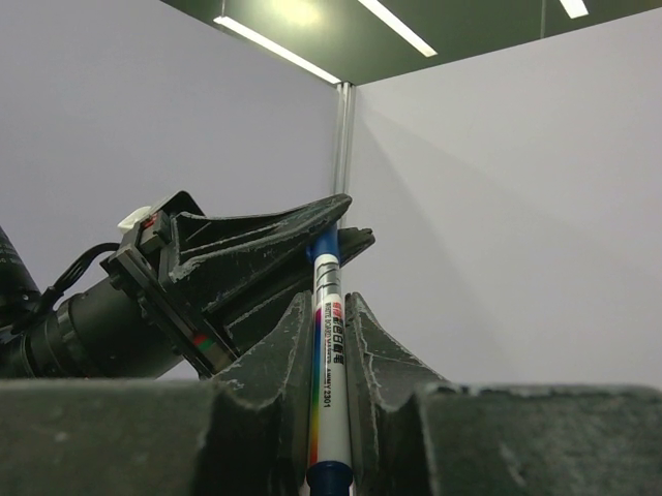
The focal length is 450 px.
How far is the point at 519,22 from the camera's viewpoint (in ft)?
6.607

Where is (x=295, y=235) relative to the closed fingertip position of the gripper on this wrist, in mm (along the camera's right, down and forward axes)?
(-15, -23, 38)

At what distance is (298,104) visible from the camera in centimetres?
90.6

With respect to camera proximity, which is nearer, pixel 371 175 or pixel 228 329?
pixel 228 329

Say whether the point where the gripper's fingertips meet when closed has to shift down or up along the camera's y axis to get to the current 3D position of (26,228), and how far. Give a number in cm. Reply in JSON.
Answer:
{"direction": "up", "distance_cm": 4.2}

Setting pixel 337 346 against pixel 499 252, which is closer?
pixel 337 346

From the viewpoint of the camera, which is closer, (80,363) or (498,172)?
(80,363)

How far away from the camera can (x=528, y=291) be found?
714 millimetres

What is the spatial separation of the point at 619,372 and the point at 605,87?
41.1cm

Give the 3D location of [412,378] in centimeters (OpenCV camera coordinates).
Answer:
(1.4, 2.3, 7.8)

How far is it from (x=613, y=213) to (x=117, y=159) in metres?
0.727

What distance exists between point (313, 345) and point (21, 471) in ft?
0.289

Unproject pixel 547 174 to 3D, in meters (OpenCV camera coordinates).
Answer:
(0.339, -0.116, 0.694)

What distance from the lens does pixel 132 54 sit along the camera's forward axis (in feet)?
2.211

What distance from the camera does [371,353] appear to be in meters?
0.092

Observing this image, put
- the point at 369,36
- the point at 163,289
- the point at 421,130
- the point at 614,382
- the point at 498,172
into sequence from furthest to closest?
1. the point at 369,36
2. the point at 421,130
3. the point at 498,172
4. the point at 614,382
5. the point at 163,289

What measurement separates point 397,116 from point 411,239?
9.75 inches

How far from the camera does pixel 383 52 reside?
2.313m

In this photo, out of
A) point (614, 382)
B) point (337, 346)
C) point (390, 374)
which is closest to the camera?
point (390, 374)

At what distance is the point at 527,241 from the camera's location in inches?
28.21

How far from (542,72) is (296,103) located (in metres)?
0.453

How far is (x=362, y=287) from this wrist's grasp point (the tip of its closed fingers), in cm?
80.1

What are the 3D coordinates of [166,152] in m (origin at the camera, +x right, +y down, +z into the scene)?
(-0.263, -0.152, 0.713)

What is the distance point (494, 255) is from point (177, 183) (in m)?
0.540

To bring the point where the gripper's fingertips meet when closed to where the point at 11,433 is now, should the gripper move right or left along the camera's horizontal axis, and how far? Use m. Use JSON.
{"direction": "left", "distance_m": 0.023}

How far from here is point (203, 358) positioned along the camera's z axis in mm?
194

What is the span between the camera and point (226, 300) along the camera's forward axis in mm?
186
